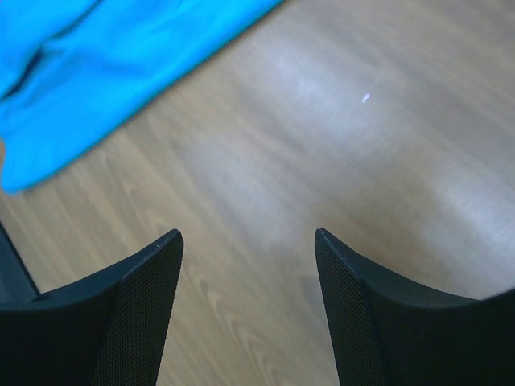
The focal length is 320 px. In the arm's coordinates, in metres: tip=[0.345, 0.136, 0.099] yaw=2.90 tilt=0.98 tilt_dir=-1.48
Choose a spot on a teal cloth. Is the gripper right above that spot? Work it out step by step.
Teal cloth: at (92, 60)
Where the gripper would land: (301, 225)
Gap right in the picture ≈ -0.211 m
Gap up in the picture ≈ 0.159 m
Picture right, in the arm's axes = (cos(yaw), sin(yaw)) = (cos(2.90), sin(2.90)) = (-0.971, 0.239)
Picture up, in the arm's axes = (-sin(yaw), cos(yaw)) = (-0.239, -0.971)
Move = gap right * picture right + gap up * picture up = -0.211 * (-0.971, 0.239) + 0.159 * (-0.239, -0.971) = (0.167, -0.205) m
New position = tip + move = (0.345, 0.136) + (0.167, -0.205) = (0.512, -0.069) m
Distance to move = sqrt(0.167^2 + (-0.205)^2) = 0.264 m
Lined up (within 0.02 m)? 0.264 >= 0.02, so no
